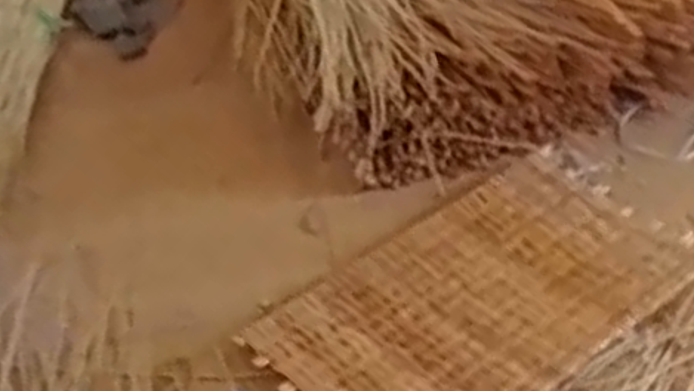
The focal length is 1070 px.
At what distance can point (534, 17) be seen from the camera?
1.52 metres

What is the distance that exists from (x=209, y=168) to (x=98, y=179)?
6.34 inches

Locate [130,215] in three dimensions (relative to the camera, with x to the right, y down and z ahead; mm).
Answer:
(-294, 27, 1461)

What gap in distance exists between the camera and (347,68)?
1417mm

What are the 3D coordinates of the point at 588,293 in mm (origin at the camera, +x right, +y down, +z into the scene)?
(300, 122, 1328)

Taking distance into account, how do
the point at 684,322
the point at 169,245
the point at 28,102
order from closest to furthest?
the point at 684,322, the point at 169,245, the point at 28,102

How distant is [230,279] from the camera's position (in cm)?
144.9

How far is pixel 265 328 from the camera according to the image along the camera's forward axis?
1.30m

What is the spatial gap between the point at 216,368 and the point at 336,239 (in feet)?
1.00

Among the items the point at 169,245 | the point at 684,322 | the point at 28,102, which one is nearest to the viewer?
the point at 684,322

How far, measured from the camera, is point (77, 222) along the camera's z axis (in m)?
1.43

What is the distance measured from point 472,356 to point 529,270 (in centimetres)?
16.9

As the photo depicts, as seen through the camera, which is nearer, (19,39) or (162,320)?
(162,320)

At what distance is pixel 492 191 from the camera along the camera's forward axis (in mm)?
1496

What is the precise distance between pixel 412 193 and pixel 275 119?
0.23 metres

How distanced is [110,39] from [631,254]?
983 millimetres

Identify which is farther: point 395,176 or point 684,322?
point 395,176

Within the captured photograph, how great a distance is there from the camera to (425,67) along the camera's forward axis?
149.2cm

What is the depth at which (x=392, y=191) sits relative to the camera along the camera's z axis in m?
1.54

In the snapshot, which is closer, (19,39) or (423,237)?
(423,237)

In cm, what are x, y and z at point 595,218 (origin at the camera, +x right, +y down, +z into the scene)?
(33.5, 3.1, 144.0)

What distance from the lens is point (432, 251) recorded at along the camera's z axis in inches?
54.69

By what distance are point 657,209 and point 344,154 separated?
1.424 ft
